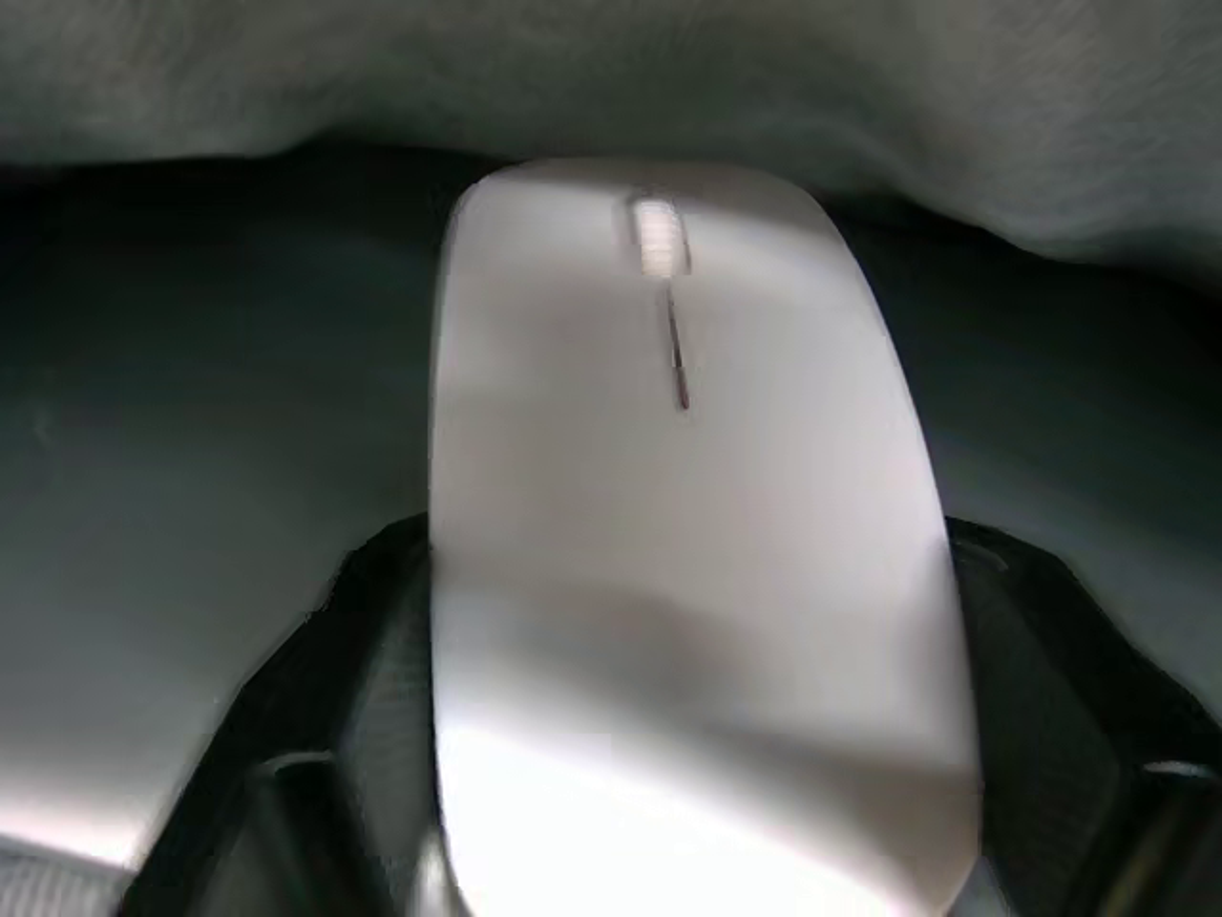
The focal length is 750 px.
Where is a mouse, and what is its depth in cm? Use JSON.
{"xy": [701, 682], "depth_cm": 7.4}
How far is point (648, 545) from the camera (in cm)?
8.0
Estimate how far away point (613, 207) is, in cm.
10.6
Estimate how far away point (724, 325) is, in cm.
9.6
